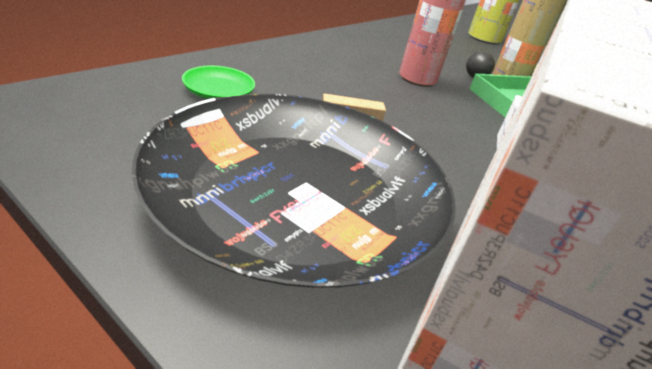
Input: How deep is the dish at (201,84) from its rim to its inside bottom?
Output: 0.4 inches
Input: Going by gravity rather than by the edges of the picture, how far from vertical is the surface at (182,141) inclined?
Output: 58°
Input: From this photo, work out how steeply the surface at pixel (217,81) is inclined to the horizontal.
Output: 1°
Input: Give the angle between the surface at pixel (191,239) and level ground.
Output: 35°
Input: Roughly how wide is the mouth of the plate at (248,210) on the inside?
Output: 8.9 inches
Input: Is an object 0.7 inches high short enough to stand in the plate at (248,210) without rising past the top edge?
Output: yes
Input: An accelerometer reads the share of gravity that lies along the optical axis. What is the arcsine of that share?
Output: 35°
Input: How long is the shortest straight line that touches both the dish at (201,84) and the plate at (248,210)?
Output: 1.4 inches
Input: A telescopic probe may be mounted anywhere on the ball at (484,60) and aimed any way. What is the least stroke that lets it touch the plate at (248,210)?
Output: 11.2 inches
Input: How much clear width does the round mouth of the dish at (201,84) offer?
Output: 2.7 inches
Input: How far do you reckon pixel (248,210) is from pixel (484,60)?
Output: 17.7 inches
